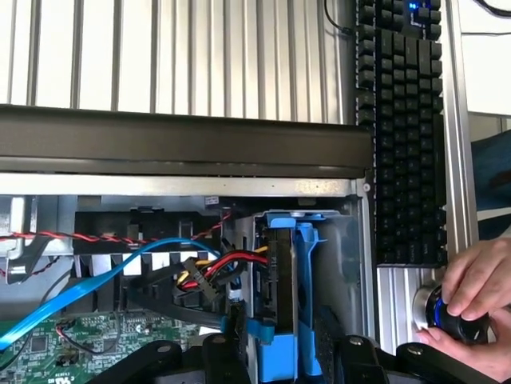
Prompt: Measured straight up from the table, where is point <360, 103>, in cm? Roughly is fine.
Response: 3

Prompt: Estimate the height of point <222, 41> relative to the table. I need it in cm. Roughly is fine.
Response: 0

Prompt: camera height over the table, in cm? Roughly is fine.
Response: 35

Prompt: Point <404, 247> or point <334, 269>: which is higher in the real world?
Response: point <334, 269>

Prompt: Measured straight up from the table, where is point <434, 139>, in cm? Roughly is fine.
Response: 3

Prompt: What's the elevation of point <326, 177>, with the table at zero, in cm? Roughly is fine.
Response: 17

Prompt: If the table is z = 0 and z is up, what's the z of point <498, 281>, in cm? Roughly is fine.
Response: 9

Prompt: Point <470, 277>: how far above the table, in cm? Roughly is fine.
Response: 7

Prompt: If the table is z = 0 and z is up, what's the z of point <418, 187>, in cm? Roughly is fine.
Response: 3

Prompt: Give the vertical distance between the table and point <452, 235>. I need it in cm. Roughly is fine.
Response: 0

